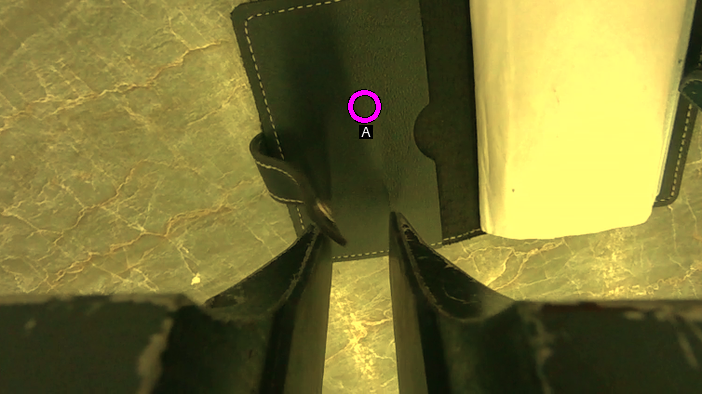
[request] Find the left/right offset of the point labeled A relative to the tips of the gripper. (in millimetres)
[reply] right: 2 mm
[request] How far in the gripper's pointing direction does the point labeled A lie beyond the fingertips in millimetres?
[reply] about 28 mm
